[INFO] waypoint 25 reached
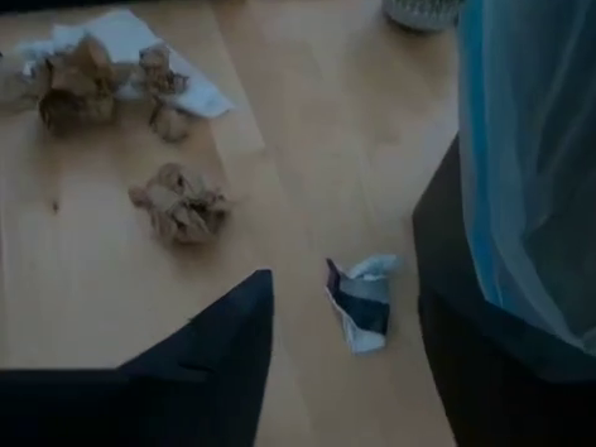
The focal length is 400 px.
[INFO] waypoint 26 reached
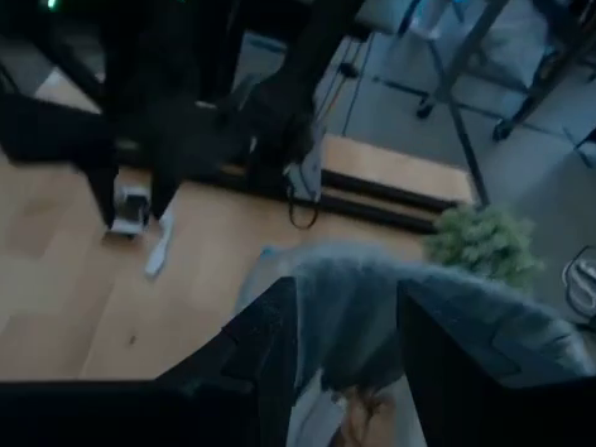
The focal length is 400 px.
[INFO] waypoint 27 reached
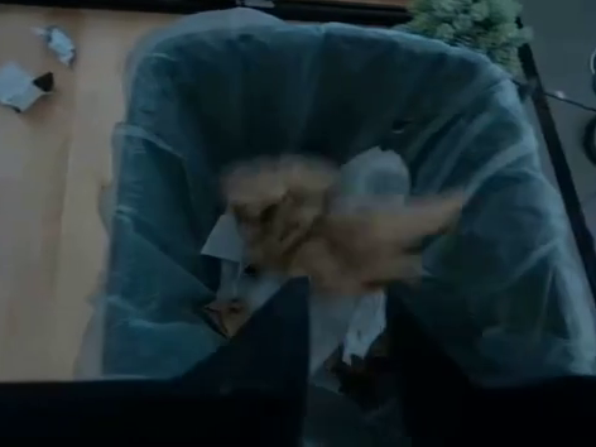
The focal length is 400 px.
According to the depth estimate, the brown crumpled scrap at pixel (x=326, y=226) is 21.9 cm from the camera.
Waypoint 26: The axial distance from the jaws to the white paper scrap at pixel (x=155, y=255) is 35.6 cm.
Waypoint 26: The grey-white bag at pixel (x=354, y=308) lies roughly 12.6 cm from the fingertips.
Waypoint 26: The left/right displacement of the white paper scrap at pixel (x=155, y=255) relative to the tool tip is 21.0 cm to the left.
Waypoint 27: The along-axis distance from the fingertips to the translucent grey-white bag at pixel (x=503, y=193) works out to 8.5 cm.
